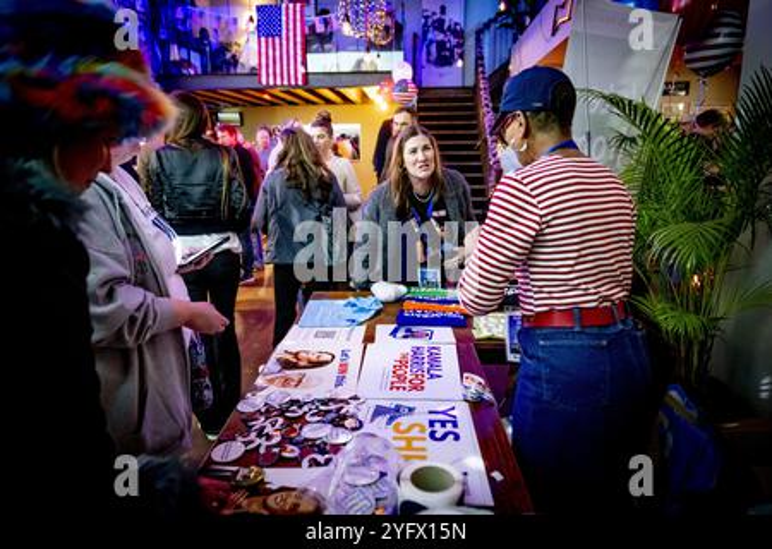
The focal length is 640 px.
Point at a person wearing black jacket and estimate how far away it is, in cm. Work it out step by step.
Position in the image: (201, 225)
Opposite edges: (180, 91), (225, 421)
Size in pixels = √((225 - 180)² + (421 - 91)²) = 333 px
Actual size ≈ 153.5 cm
Depth = focal length × actual size / size in pixels = 640 × 153.5 / 333 = 295.0 cm
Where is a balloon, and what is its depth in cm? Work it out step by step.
Position in the image: (716, 45)
Opposite edges: (695, 71), (740, 16)
Size in pixels = √((740 - 695)² + (71 - 16)²) = 71 px
Actual size ≈ 45.0 cm
Depth = focal length × actual size / size in pixels = 640 × 45.0 / 71 = 405.6 cm
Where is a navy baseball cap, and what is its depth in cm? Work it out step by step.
Position in the image: (529, 91)
Opposite edges: (493, 131), (561, 71)
Size in pixels = √((561 - 493)² + (131 - 71)²) = 91 px
Actual size ≈ 24.0 cm
Depth = focal length × actual size / size in pixels = 640 × 24.0 / 91 = 168.8 cm
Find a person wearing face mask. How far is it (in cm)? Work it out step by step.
Position in the image: (565, 304)
Opposite edges: (534, 67), (592, 510)
Size in pixels = √((592 - 534)² + (510 - 67)²) = 447 px
Actual size ≈ 116.8 cm
Depth = focal length × actual size / size in pixels = 640 × 116.8 / 447 = 167.2 cm
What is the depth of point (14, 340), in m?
0.947
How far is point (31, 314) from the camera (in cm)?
95.9
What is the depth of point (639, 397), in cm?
171.3
